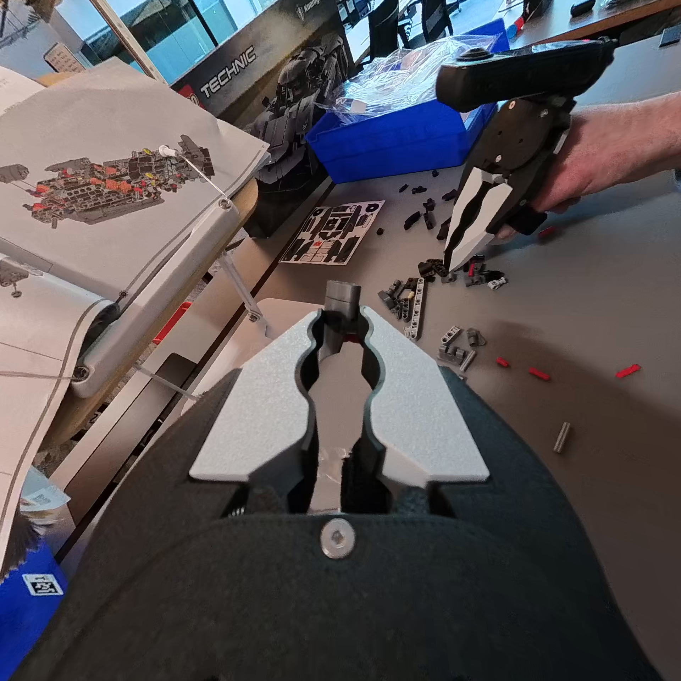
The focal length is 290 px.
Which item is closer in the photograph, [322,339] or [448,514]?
[448,514]

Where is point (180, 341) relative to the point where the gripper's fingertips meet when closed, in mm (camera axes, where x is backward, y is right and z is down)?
(-374, -296, 18)

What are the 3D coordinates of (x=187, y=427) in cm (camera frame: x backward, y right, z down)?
(-7.4, -3.9, 2.3)

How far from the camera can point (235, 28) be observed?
4930mm

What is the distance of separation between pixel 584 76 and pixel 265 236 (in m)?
0.518

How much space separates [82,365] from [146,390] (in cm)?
32.3

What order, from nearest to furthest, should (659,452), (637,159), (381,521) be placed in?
1. (381,521)
2. (659,452)
3. (637,159)

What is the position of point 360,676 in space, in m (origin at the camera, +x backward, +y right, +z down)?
(-0.036, 0.003, 0.043)

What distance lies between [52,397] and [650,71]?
0.750 m

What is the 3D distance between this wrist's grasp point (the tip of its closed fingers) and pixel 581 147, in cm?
25.8

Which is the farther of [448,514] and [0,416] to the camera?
[0,416]

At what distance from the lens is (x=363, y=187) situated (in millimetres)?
545

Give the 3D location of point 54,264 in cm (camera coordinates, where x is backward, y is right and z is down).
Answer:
(-22.5, -22.5, -6.0)

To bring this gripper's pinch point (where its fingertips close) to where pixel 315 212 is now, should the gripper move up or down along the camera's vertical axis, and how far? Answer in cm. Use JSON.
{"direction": "up", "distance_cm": 23.9}

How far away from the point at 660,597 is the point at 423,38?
3.738 metres

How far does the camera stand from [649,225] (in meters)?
0.268

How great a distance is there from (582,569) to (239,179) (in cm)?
37.0

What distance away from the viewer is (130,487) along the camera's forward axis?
6.1cm

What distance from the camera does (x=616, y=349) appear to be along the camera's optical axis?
0.740ft

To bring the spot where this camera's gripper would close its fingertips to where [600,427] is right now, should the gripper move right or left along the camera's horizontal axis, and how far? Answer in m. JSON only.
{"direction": "right", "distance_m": 0.186}

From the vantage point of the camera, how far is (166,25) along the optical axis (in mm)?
4713

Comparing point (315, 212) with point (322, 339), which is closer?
point (322, 339)

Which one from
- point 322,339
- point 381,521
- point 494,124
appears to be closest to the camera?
point 381,521

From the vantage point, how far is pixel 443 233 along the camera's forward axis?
14.61 inches

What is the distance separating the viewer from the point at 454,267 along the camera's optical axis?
1.077ft

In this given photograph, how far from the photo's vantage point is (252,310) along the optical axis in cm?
41.9

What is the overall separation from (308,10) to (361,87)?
0.537 feet
